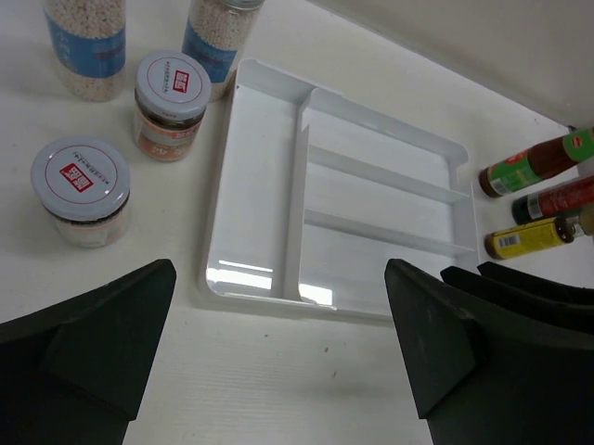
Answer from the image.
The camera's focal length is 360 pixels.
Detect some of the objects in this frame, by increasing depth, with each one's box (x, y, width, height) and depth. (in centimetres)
1. glass jar: [31, 136, 99, 112]; 24.9 cm
2. glass jar: [42, 0, 83, 101]; 28.4 cm
3. glass jar: [134, 51, 77, 110]; 29.7 cm
4. glass jar: [182, 0, 82, 101]; 31.8 cm
5. white plastic tray: [200, 59, 279, 261]; 44.3 cm
6. red sauce bottle: [479, 129, 115, 68]; 49.4 cm
7. yellow bottle: [484, 217, 91, 43]; 50.5 cm
8. red sauce bottle: [511, 175, 83, 49]; 52.3 cm

